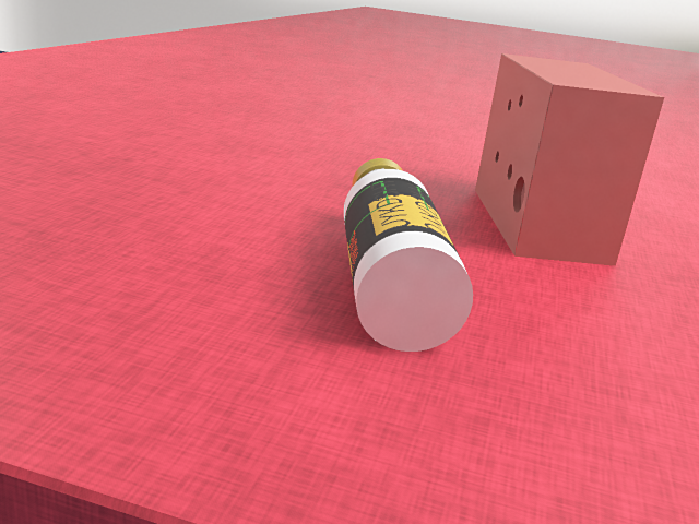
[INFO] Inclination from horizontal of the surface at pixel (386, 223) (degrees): 29°
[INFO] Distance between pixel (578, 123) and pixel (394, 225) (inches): 5.1 inches
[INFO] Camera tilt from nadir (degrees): 67°
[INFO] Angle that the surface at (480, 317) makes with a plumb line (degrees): 90°
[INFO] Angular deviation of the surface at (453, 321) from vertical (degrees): 0°
